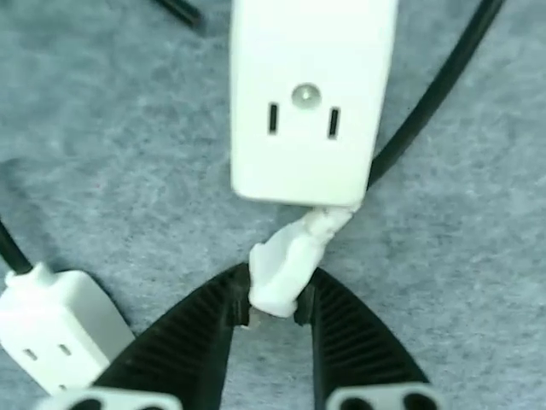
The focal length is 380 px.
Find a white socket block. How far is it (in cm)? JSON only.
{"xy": [307, 102], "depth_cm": 7.5}
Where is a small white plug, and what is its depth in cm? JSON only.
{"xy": [286, 260], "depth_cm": 10.3}
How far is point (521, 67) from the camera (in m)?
0.092
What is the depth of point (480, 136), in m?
0.101
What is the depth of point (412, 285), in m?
0.130
